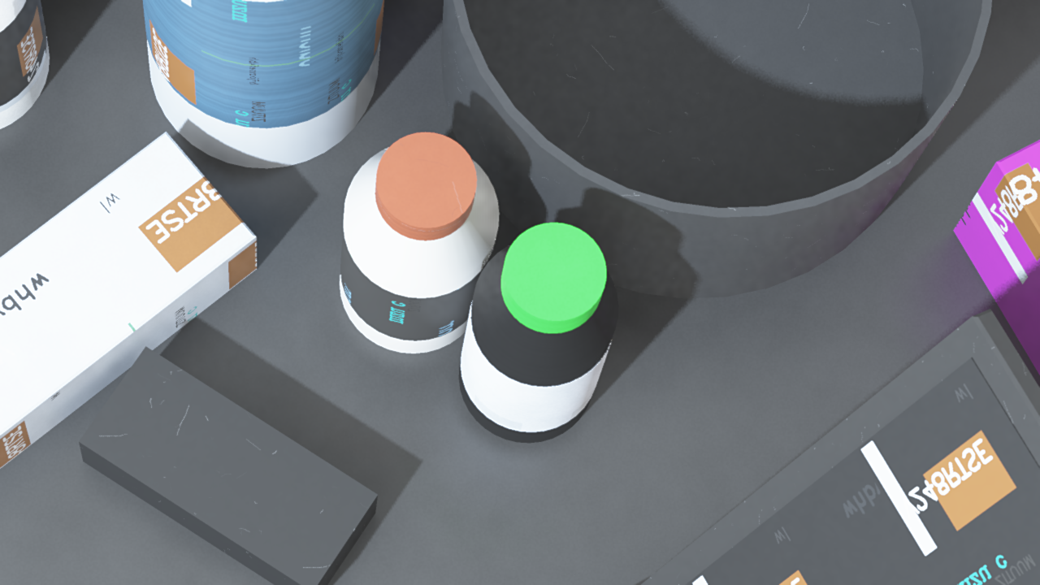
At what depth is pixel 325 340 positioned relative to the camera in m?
1.118

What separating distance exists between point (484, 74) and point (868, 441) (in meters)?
0.164

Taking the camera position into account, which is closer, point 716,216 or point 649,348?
point 716,216

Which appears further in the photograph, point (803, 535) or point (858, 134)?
point (858, 134)

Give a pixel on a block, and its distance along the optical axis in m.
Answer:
[227,474], 1.076 m

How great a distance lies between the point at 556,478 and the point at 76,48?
0.704 ft

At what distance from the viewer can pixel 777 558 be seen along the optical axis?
103.8cm

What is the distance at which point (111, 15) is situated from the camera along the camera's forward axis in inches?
45.06

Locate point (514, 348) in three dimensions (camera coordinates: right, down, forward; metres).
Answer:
(-0.002, 0.017, 1.027)

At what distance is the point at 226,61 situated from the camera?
40.96 inches

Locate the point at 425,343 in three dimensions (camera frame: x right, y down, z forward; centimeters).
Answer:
(-3.0, 1.6, 110.8)

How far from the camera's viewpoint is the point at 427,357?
1119 mm

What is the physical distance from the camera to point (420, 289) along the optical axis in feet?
3.443

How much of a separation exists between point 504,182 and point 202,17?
0.135 metres

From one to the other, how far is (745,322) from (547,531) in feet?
0.317

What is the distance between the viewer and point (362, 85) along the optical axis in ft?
3.640

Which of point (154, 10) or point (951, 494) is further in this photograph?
point (154, 10)

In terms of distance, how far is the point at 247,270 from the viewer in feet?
3.660
